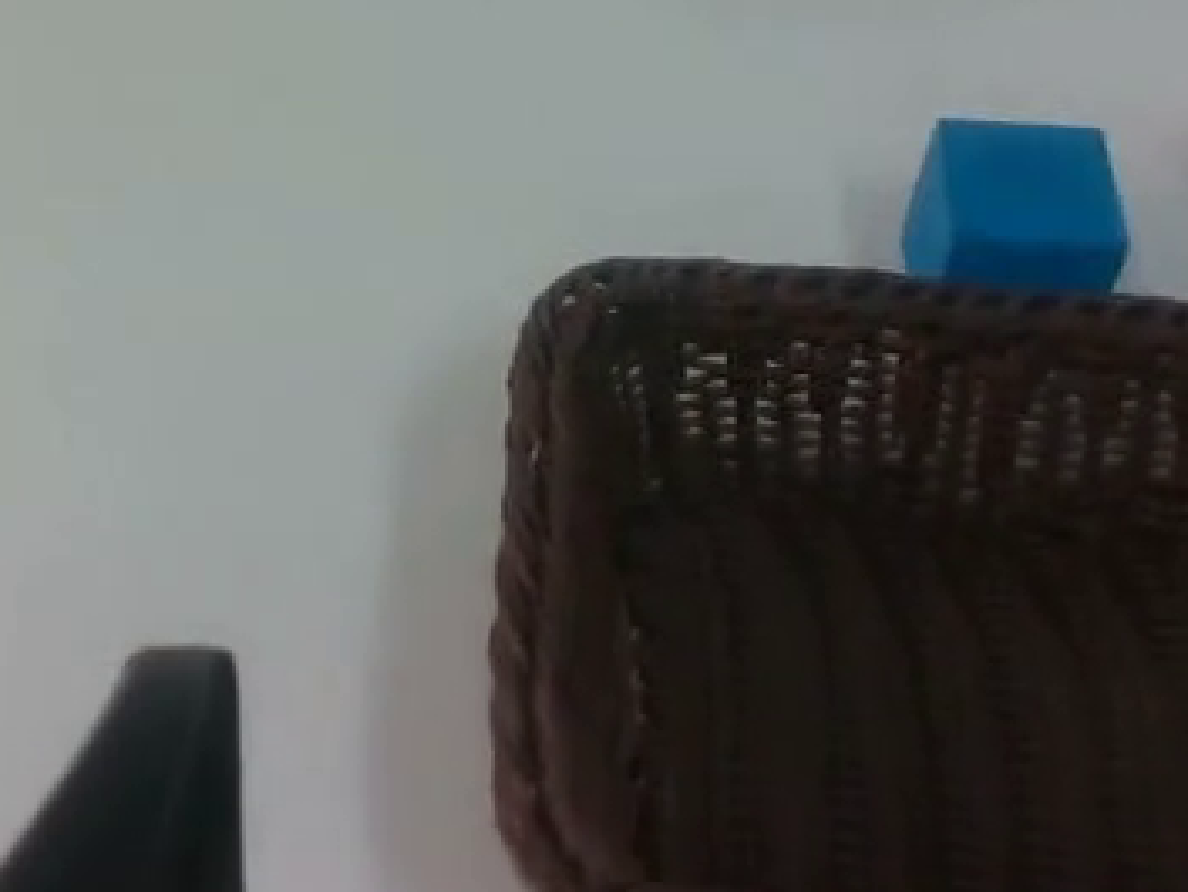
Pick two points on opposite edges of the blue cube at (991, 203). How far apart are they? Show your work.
Real size ≈ 6.0 cm
Edge pixels: (912, 199), (1123, 212)
Apparent size = √((1123 - 912)² + (212 - 199)²) = 211 px
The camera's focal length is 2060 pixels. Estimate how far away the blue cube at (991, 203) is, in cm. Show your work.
Depth = focal length × real size / apparent size = 2060 × 6.0 / 211 = 58.6 cm
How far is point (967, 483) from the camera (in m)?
0.56
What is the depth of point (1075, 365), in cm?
54.0
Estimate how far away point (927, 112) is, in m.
0.69
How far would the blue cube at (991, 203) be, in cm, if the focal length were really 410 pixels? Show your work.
Depth = focal length × real size / apparent size = 410 × 6.0 / 211 = 11.7 cm
